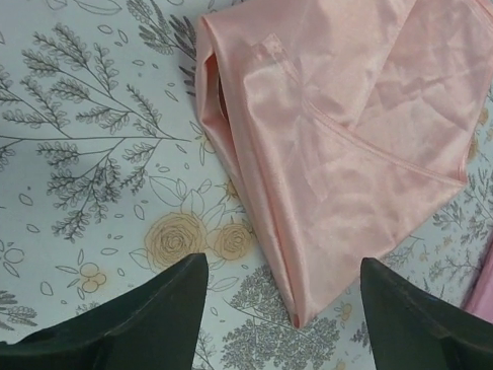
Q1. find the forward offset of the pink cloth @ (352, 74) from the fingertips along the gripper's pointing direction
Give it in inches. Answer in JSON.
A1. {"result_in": 7.5}

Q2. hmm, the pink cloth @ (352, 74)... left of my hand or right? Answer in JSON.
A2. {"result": "right"}

